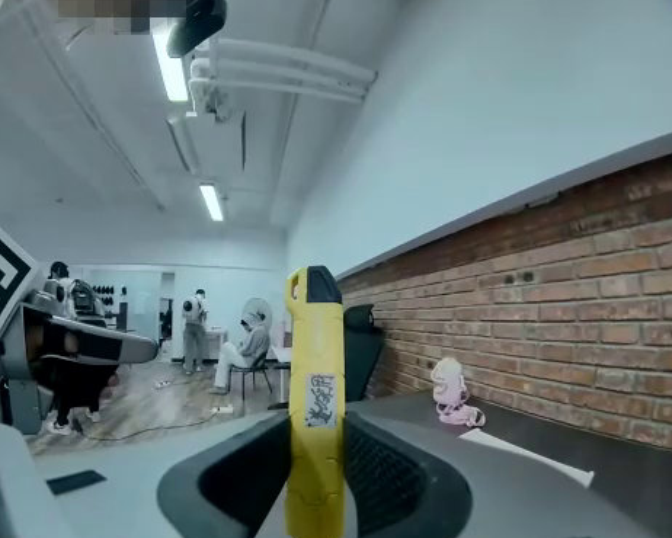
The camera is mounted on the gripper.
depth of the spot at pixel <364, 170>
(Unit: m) It's roughly 1.521 meters from the lens.
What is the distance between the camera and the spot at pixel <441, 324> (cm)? Maybe 92.2 centimeters.
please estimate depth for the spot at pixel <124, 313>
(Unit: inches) Around 121.9 inches.
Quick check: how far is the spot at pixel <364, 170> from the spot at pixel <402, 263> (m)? Approximately 0.733 meters.
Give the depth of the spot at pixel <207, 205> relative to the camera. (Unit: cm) 340.1 centimeters from the camera.
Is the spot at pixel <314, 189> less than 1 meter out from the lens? No
